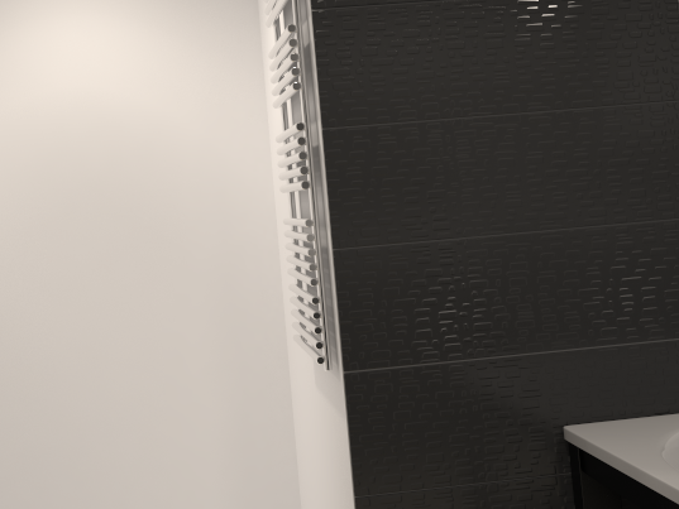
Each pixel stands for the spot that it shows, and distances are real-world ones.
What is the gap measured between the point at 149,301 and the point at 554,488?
1557mm

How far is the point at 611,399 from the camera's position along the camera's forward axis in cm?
271

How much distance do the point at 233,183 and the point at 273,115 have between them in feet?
1.02

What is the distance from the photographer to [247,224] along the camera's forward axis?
375cm

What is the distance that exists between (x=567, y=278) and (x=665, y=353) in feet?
0.96

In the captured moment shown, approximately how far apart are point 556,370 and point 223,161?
4.88 feet

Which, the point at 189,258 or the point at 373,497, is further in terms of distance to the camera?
the point at 189,258

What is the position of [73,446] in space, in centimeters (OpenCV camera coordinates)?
(-87, 62, 369)

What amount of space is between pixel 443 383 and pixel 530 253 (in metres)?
0.36

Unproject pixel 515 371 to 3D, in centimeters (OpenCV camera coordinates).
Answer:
(40, 27, 267)

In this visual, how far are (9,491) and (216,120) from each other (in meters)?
1.38

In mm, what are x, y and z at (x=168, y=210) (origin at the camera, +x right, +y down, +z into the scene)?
(-568, -146, 3710)

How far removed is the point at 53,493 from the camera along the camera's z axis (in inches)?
145

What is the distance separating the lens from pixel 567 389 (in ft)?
8.85

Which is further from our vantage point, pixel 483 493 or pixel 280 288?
pixel 280 288

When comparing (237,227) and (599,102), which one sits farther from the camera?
(237,227)

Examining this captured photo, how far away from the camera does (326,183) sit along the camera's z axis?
2.59m

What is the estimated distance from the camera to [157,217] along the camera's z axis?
3705 mm

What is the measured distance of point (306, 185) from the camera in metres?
2.64

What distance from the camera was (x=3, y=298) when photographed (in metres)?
3.64

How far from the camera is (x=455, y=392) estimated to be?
2.65 meters
